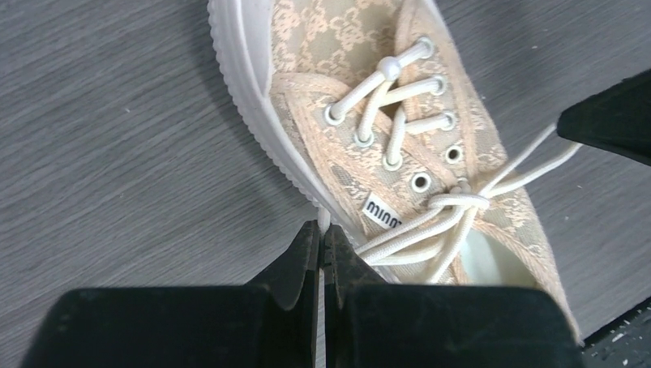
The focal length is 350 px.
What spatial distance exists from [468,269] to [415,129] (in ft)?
0.277

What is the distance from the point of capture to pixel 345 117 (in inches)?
5.67

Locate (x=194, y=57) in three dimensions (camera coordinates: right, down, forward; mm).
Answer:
(-64, -62, 172)

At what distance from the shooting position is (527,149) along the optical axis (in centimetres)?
21.2

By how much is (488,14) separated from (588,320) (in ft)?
0.796

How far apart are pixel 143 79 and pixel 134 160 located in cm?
4.0

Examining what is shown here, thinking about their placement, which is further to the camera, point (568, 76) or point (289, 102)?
point (568, 76)

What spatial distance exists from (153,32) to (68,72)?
0.140 ft

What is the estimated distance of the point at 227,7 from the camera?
13.4 centimetres

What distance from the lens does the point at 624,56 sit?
23.0 cm

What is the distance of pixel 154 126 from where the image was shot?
174mm

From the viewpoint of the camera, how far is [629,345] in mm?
286

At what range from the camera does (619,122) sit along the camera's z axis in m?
0.148

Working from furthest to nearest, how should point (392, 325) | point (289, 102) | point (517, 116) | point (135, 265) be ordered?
point (517, 116)
point (135, 265)
point (289, 102)
point (392, 325)

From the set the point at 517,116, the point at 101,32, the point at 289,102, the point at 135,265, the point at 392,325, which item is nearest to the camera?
the point at 392,325

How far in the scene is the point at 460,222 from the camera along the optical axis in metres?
0.148

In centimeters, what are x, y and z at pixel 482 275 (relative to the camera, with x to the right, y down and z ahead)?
(8.4, 4.9, 18.6)

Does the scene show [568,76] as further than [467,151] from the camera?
Yes

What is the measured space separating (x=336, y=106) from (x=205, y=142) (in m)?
0.078

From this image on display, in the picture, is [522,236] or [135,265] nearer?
[522,236]

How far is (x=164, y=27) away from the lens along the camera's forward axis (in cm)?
16.6

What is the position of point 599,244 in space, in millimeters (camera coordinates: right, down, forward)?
(204, 45, 257)

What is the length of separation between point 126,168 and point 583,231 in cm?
30.0
